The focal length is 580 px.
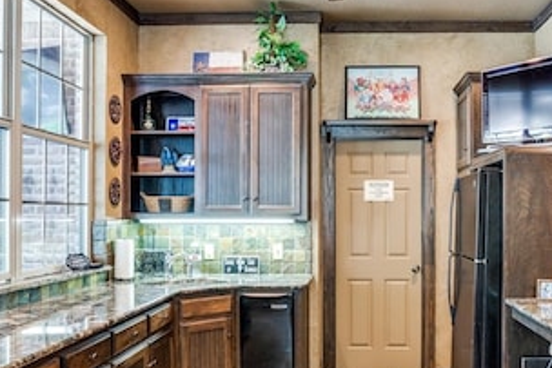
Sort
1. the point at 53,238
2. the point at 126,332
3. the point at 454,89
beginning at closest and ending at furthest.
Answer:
1. the point at 126,332
2. the point at 53,238
3. the point at 454,89

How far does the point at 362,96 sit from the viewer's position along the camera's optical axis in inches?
193

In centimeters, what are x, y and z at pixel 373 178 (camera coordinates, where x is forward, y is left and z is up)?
(494, -84, 4)

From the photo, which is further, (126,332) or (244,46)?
(244,46)

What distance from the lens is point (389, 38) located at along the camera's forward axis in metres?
4.92

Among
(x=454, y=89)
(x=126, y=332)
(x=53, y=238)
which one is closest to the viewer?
(x=126, y=332)

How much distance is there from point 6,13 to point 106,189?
1.34m

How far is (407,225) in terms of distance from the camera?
4884mm

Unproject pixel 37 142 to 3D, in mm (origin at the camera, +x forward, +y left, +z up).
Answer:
(3701, 1405, 240)

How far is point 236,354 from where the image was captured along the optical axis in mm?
4025

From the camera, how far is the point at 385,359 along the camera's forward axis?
4.87 meters

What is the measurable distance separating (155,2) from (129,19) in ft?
0.85

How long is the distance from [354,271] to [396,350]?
78cm

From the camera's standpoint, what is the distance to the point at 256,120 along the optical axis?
441cm

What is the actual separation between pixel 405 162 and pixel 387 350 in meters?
1.63

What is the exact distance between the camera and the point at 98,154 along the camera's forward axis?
429cm

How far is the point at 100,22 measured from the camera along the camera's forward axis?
13.9ft

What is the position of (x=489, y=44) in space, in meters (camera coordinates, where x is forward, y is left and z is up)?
(4.81, -1.80, 1.17)

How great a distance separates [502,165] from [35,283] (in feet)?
8.86

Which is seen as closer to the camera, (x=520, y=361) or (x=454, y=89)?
(x=520, y=361)

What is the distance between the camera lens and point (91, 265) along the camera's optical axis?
4032mm

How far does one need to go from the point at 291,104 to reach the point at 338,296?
1714 millimetres
